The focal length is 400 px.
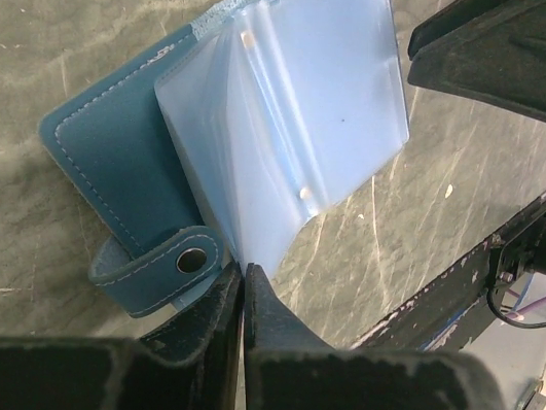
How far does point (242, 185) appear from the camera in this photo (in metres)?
0.148

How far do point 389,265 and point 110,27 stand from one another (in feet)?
0.703

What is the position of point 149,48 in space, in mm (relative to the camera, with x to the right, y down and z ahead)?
(-37, -46, 120)

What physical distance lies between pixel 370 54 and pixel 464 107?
0.128 meters

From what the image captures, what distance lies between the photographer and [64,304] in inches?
5.12

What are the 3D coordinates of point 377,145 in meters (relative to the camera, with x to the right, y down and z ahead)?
(0.052, -0.029, 0.203)

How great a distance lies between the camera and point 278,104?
0.158 meters

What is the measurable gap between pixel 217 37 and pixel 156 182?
0.167 feet

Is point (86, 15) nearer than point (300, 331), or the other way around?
point (300, 331)

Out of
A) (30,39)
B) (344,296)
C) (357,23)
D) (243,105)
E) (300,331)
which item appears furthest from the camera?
(344,296)

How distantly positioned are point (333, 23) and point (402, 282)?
190 mm

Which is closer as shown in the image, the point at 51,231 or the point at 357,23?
the point at 51,231

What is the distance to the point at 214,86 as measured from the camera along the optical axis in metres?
0.134

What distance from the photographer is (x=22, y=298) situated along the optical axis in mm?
121

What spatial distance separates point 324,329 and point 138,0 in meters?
0.191

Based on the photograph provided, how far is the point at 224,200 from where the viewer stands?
0.141 metres

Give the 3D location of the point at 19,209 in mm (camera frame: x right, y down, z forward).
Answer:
(-74, 1, 115)

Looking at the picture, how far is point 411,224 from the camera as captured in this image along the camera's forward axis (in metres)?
0.272

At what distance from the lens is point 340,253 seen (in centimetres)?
22.7

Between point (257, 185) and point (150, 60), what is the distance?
0.059 m

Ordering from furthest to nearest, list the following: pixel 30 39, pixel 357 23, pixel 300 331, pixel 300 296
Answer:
pixel 300 296 > pixel 357 23 > pixel 30 39 > pixel 300 331

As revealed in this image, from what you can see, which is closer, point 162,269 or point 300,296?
point 162,269

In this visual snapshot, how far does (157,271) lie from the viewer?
0.111 metres
